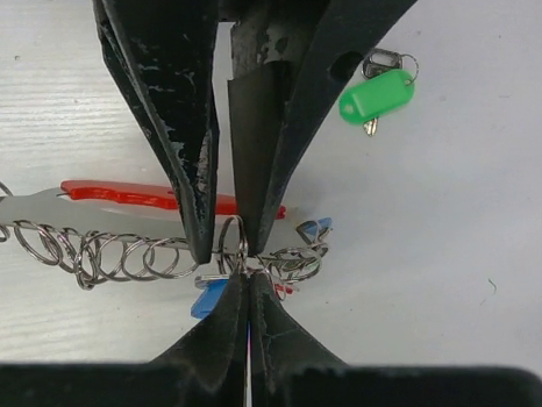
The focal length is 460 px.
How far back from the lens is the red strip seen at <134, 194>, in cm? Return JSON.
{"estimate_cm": 24}
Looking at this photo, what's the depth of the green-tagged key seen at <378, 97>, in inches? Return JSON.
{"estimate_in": 11}
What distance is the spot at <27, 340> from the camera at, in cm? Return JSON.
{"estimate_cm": 23}
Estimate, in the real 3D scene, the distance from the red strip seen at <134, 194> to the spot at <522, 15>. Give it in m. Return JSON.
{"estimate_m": 0.27}
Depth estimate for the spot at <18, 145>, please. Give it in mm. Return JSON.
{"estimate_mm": 238}
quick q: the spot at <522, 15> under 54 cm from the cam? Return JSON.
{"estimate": true}
